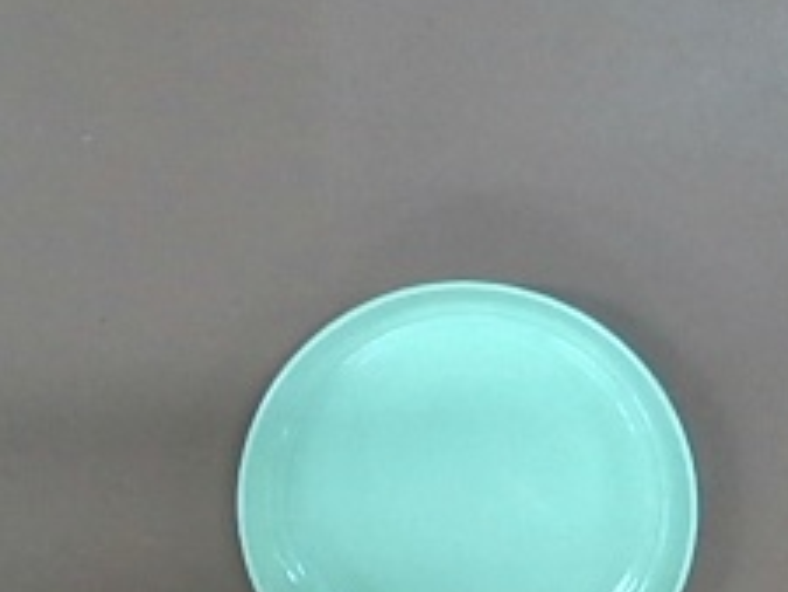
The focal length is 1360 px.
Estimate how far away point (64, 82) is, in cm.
58.4
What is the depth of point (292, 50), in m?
0.580
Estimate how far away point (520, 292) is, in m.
0.569
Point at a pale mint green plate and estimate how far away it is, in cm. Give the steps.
Location: (464, 509)
Opposite edges: (239, 506), (695, 506)
Size in the image = 695 − 239 = 456 px
Physical size ≈ 19.7 cm
Depth = focal length × physical size / size in the image = 1360 × 19.7 / 456 = 58.8 cm
